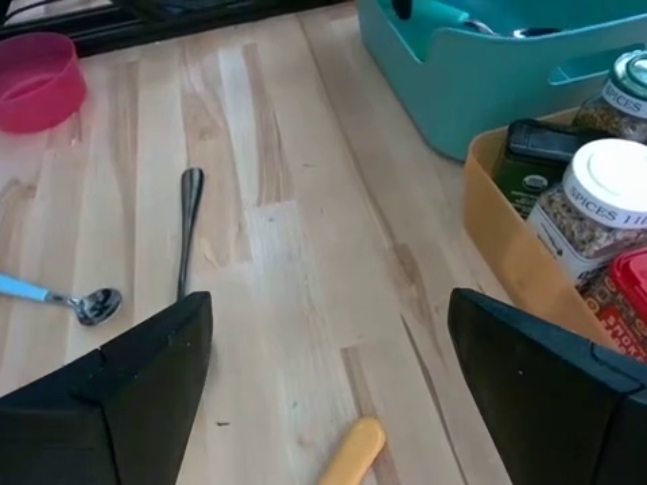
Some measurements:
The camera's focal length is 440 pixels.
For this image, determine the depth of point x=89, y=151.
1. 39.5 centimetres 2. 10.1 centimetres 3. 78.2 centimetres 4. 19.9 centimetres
1.

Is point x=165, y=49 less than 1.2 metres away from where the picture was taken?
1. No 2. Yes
2.

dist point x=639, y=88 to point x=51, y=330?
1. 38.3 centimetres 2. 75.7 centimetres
1.

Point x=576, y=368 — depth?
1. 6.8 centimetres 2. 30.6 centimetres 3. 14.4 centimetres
1.

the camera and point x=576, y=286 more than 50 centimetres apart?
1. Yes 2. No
2.

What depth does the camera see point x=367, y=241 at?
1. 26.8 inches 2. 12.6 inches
2.

